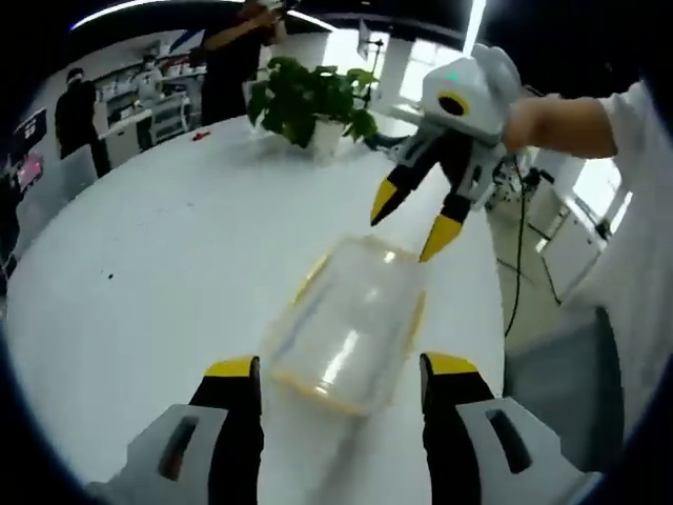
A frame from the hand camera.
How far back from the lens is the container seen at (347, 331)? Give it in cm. about 24.7 cm
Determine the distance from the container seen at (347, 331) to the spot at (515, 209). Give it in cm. about 420.7 cm
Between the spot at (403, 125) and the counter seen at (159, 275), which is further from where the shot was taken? the spot at (403, 125)
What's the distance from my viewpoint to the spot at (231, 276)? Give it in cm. about 27.1 cm
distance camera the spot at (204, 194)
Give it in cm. about 39.0 cm
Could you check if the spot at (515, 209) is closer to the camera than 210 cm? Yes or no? no
